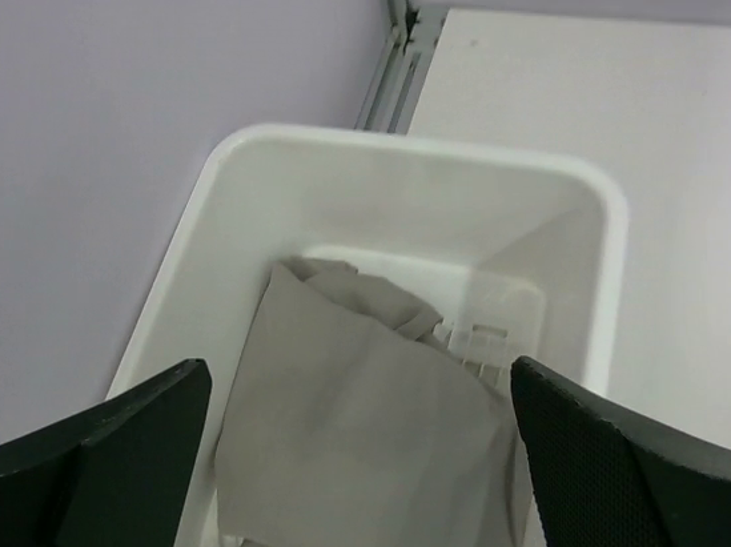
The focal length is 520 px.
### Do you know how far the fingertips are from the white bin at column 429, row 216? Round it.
27 centimetres

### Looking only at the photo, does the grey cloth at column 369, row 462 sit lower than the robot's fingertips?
yes

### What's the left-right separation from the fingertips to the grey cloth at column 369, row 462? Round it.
right 1 centimetre

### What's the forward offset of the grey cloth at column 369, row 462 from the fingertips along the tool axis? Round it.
6 centimetres

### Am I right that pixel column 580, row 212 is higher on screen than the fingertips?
yes

